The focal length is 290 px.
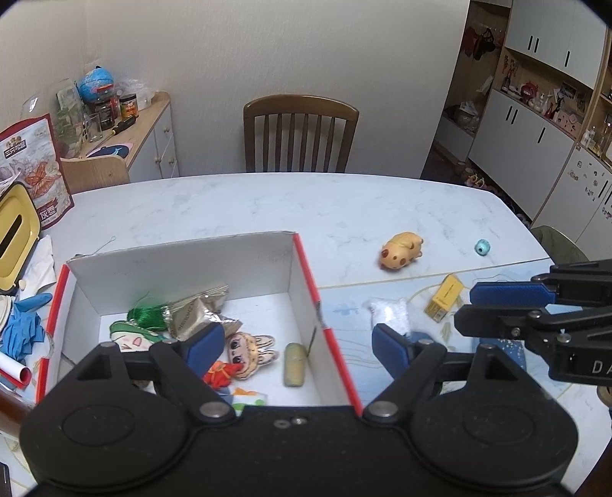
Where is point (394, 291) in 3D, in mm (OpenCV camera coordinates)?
(139, 44, 404)

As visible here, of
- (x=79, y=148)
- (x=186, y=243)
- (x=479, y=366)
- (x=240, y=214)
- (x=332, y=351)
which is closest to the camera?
(x=479, y=366)

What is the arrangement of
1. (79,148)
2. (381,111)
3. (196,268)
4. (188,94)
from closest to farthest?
(196,268)
(79,148)
(188,94)
(381,111)

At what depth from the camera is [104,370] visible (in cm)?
7.4

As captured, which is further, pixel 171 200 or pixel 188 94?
pixel 188 94

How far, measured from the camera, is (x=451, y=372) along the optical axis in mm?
84

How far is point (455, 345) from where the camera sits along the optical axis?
13.65 inches

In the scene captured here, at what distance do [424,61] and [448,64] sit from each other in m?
0.142

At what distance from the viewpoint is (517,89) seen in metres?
1.670

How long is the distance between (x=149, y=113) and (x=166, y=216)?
0.584 metres

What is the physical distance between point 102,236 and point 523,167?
2.600 metres

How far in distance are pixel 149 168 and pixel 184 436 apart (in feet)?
2.726

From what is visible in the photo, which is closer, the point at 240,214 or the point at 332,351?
the point at 332,351

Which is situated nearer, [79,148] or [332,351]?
[332,351]

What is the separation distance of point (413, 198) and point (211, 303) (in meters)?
0.478

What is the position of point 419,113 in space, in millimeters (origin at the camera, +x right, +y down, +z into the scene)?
(573, -713, 1162)

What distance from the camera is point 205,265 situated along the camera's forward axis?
1.010ft

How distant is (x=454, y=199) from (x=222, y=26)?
966 millimetres

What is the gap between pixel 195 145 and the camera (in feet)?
3.559

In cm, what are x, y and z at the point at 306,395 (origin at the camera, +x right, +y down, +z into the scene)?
(0.6, 14.6, 28.8)

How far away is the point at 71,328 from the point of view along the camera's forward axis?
0.751 ft

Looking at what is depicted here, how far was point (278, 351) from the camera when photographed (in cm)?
29.4

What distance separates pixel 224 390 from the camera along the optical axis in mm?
261
